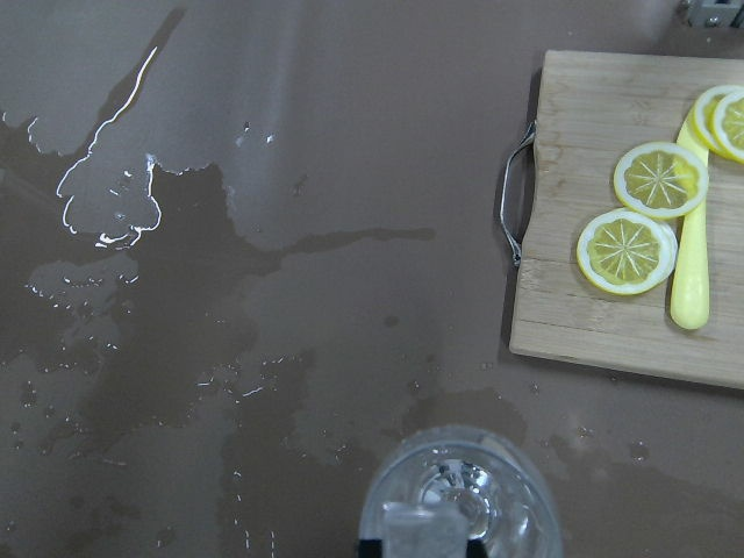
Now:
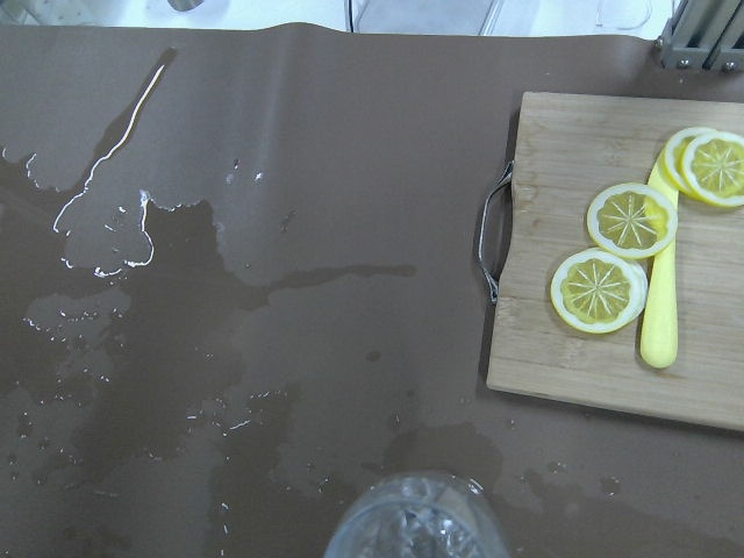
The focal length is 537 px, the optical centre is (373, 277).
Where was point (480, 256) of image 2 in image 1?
[502, 218]
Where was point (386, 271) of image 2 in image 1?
[404, 235]
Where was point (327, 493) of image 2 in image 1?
[344, 460]
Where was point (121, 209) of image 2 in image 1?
[127, 174]
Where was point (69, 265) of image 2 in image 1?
[72, 231]
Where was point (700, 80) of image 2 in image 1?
[728, 39]
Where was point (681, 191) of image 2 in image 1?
[711, 150]
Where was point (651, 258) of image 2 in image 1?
[681, 218]
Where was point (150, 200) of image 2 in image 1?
[157, 164]
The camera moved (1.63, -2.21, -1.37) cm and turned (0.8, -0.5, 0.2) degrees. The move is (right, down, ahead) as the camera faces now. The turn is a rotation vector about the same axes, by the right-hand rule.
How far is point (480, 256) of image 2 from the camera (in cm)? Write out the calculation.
Same point in image 1: (502, 218)
Lens distortion: small
With the camera's turn undone = (502, 218) rotated by (-0.8, 0.5, -0.2) degrees = (507, 225)
Parallax in y = 225 - 256 = -31 px
Pixels from centre = 225 - 277 = -52 px
Depth = (focal length * move down - pixels from centre * move ahead) / parallax = (537 * (-2.21) - (-52) * (-1.37)) / (-31) = (-1186.77 - 71.24) / (-31) = -1258.01 / (-31) = 40.6 cm
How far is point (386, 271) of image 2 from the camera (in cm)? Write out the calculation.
Same point in image 1: (404, 235)
Lens distortion: small
With the camera's turn undone = (404, 235) rotated by (-0.8, 0.5, -0.2) degrees = (409, 242)
Parallax in y = 242 - 271 = -29 px
Pixels from centre = 242 - 277 = -35 px
Depth = (focal length * move down - pixels from centre * move ahead) / parallax = (537 * (-2.21) - (-35) * (-1.37)) / (-29) = (-1186.77 - 47.95) / (-29) = -1234.72 / (-29) = 42.6 cm
